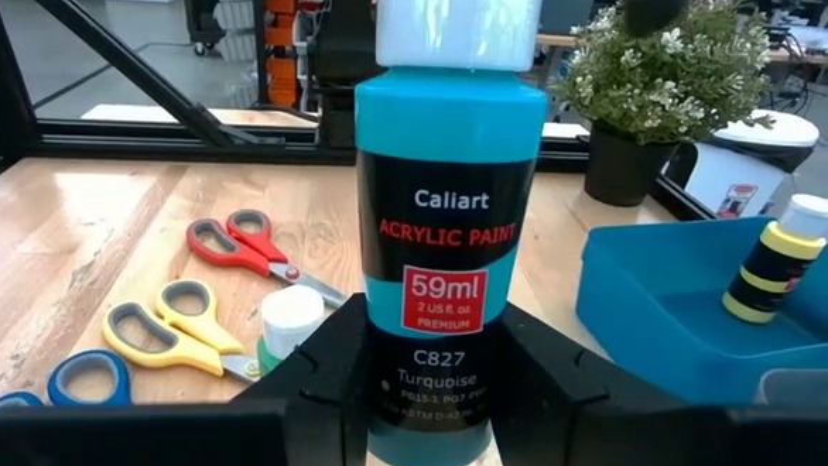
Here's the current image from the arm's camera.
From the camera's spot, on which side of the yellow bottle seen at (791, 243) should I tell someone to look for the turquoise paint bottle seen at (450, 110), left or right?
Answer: left
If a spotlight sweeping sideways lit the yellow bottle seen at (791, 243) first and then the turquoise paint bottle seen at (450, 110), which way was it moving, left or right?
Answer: left
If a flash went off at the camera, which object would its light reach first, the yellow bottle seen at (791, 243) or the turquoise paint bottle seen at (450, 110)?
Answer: the turquoise paint bottle
